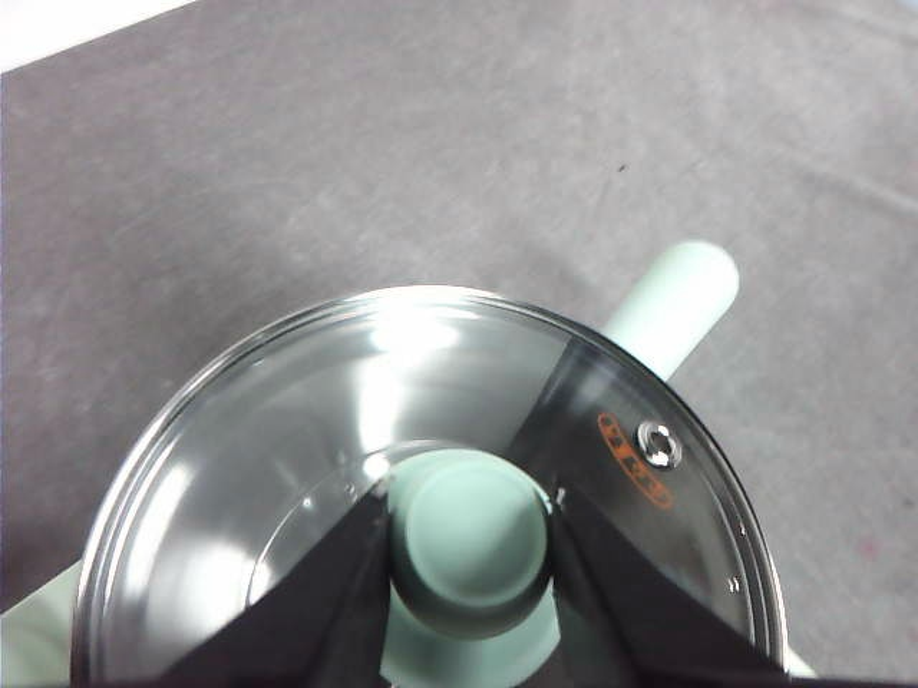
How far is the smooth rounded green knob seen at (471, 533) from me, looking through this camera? 10.5cm
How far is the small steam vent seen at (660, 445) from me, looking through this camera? 17.4cm
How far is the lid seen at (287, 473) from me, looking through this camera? 17.4cm
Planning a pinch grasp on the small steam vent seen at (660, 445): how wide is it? 1.4cm
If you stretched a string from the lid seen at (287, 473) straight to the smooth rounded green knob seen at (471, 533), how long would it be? 8.5cm
